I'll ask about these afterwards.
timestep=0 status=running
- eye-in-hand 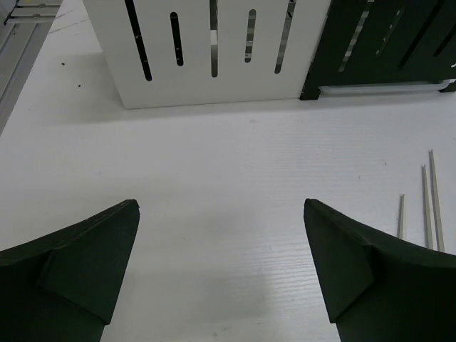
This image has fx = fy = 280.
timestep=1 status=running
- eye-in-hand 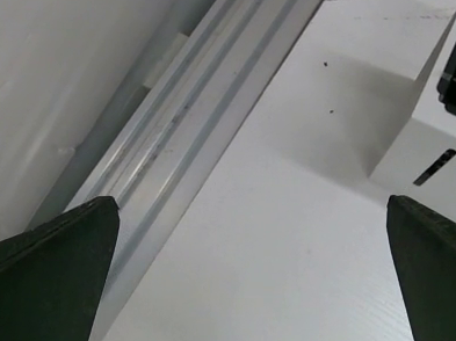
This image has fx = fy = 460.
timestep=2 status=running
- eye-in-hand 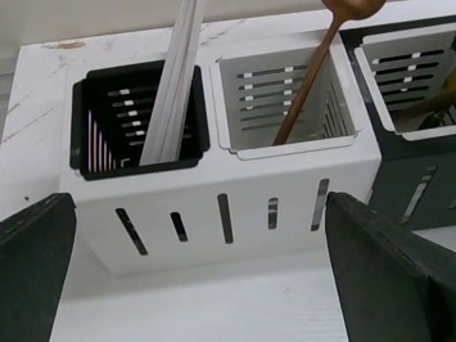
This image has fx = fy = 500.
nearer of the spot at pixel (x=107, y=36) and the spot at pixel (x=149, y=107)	The spot at pixel (x=149, y=107)
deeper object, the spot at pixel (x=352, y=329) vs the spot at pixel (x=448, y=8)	The spot at pixel (x=448, y=8)
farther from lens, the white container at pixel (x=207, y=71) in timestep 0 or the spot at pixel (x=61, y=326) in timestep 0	The white container at pixel (x=207, y=71) in timestep 0
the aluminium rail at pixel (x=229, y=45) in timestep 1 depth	44.6 centimeters
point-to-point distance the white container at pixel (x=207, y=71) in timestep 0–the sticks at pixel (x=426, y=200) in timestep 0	22.6 centimeters
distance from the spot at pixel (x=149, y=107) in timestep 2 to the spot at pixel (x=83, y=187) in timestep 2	10.0 centimeters
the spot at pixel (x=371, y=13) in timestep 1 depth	42.1 centimeters
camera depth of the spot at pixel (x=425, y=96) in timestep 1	25.1 centimeters
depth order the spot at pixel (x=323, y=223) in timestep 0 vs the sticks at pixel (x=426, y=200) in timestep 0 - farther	The sticks at pixel (x=426, y=200) in timestep 0
